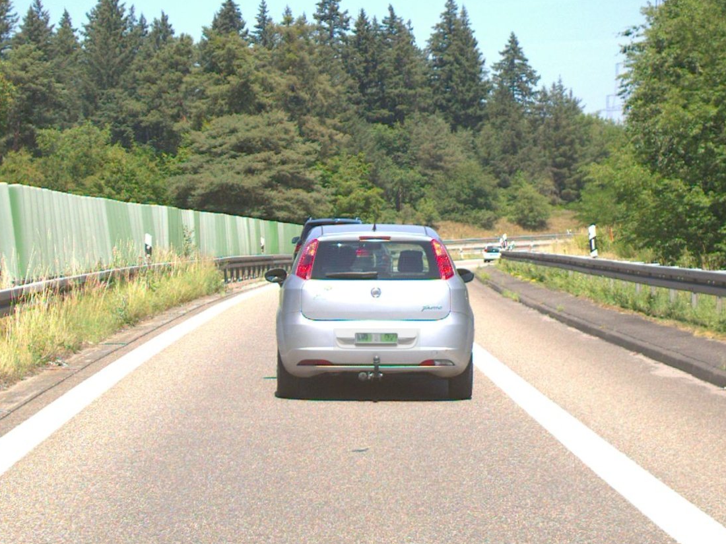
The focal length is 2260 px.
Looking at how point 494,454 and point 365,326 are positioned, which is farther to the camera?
point 365,326

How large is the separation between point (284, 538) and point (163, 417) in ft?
21.7

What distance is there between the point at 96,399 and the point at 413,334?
3077mm

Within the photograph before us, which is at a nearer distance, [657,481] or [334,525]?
[334,525]

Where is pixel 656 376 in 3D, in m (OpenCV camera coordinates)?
(2.90, 1.02, 22.44)

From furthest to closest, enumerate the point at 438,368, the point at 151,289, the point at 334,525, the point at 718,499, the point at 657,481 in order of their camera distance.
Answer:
the point at 151,289 > the point at 438,368 > the point at 657,481 > the point at 718,499 > the point at 334,525

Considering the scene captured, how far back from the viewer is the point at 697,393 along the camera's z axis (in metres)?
20.5

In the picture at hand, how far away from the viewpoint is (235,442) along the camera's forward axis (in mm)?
15571

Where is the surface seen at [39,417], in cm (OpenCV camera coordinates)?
(-249, 111, 1732)

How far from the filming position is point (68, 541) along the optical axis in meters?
10.7

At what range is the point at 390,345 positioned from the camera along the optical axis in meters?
17.8

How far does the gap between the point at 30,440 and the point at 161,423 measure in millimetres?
1628

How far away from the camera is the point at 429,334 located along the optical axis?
17698mm

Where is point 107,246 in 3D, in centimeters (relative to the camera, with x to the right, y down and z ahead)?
(-404, -40, 3567)

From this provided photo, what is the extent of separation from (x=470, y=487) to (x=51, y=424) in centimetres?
461

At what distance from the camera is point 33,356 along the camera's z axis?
70.4 feet

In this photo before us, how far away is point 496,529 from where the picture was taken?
11282 millimetres

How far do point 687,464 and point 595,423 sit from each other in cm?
276

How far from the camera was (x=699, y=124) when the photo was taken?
176 feet

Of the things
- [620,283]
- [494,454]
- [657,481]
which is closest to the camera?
[657,481]

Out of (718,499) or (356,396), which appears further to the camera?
(356,396)

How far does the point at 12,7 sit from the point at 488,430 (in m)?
58.7

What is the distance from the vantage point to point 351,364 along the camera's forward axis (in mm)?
17678
